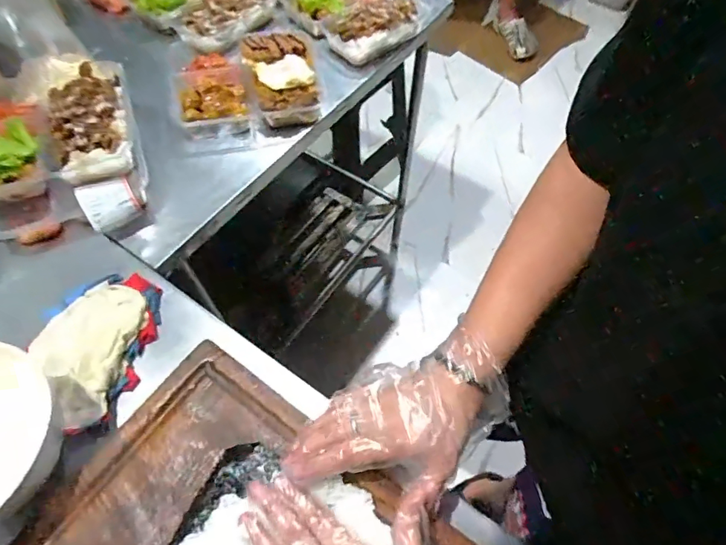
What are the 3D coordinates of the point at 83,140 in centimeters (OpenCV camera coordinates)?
(-31.9, -15.1, 52.1)

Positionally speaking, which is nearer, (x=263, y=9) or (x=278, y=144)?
(x=278, y=144)

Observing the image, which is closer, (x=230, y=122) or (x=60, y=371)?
(x=60, y=371)

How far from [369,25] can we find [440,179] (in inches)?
41.28

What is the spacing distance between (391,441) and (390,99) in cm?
140.4

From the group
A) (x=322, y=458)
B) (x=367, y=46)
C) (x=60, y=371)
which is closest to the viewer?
(x=322, y=458)

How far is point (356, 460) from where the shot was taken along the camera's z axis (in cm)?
35.5

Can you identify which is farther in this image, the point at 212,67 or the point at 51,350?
the point at 212,67

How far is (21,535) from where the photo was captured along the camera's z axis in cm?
35.7

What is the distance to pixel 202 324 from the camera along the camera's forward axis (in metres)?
0.50

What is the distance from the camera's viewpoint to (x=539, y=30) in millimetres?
2024

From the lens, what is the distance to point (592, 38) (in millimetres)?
2066

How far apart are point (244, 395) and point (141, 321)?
0.516 ft

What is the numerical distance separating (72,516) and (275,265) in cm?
92.4

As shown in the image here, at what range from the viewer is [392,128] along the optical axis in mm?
1642

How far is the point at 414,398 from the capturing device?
1.216 ft

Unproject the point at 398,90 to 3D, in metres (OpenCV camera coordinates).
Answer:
(0.123, -0.625, 1.563)

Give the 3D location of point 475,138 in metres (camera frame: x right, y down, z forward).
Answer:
(0.447, -0.536, 1.817)

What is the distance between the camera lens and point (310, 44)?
713 mm

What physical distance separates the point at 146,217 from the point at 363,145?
113.5 centimetres

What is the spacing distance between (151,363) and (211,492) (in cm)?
16.4

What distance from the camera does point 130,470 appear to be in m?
0.39

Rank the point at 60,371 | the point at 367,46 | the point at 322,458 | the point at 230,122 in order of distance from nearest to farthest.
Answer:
the point at 322,458 < the point at 60,371 < the point at 230,122 < the point at 367,46
